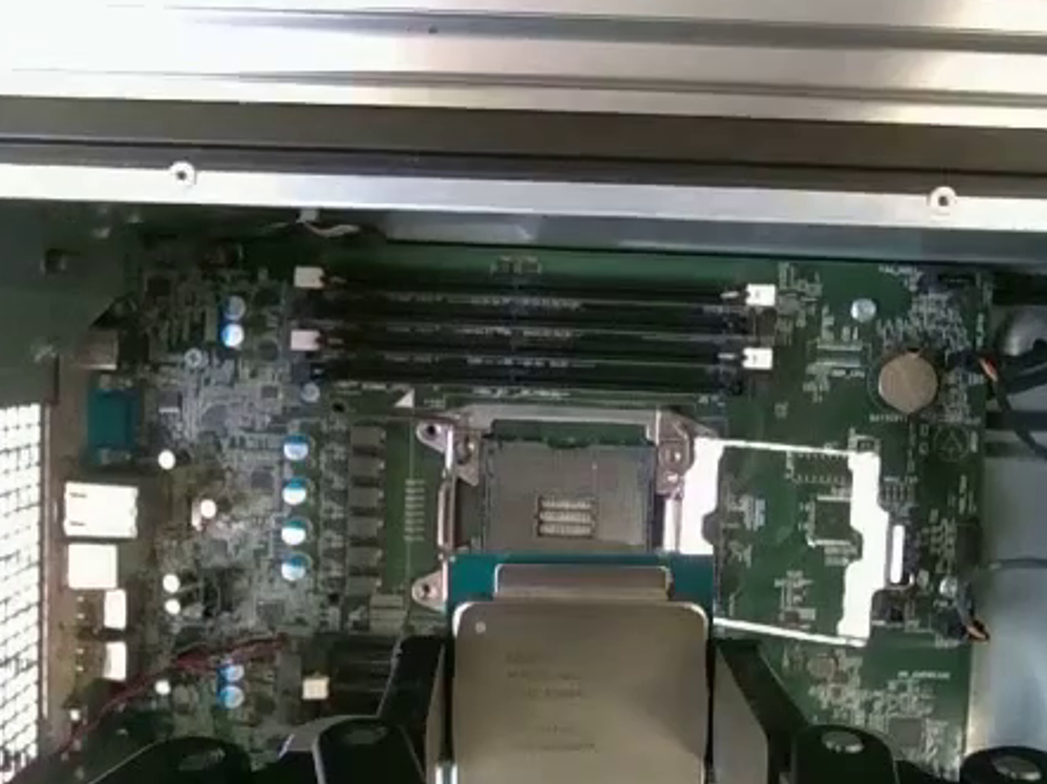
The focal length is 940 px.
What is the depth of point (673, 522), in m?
0.315
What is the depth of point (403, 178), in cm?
17.0
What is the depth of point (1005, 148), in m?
0.168
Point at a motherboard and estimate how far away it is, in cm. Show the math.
Location: (344, 410)
Edges: (141, 485), (977, 521)
Span in the image = √((977 - 141)² + (521 - 485)²) = 837 px
Actual span ≈ 28.5 cm
Distance from the camera = focal length × actual span / span in the image = 940 × 28.5 / 837 = 32.0 cm
